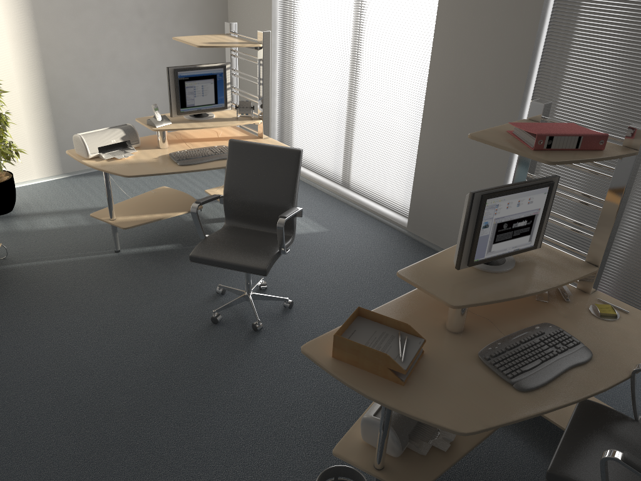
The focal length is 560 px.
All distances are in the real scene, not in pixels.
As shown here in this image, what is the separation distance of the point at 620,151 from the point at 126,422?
264 cm

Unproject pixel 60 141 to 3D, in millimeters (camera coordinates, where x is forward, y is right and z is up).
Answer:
(5354, -2508, 951)

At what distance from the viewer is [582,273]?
2596 mm

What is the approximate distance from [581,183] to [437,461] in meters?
2.14

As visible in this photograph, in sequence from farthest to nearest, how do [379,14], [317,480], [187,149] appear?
1. [379,14]
2. [187,149]
3. [317,480]

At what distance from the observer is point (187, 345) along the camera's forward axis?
11.0ft

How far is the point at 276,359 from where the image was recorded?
3.29 metres

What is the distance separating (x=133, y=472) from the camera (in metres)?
2.56

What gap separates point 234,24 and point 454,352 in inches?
133

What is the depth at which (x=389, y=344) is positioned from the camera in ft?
7.22

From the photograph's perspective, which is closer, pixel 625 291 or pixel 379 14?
pixel 625 291

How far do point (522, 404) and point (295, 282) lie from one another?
2.20m

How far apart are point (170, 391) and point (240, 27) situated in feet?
13.7

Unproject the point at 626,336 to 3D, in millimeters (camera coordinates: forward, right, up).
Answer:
(2447, 1350, -421)

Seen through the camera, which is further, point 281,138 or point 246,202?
point 281,138

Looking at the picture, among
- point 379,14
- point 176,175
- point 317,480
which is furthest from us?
point 176,175

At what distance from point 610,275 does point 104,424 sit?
3145 millimetres

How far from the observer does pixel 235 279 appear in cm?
403

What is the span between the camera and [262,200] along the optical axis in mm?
3531

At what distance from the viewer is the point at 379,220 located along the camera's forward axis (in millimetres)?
4985

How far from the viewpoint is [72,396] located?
9.68 feet

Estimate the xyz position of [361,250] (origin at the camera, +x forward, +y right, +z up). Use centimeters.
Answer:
(449, 33, -8)

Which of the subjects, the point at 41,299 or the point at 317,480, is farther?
the point at 41,299
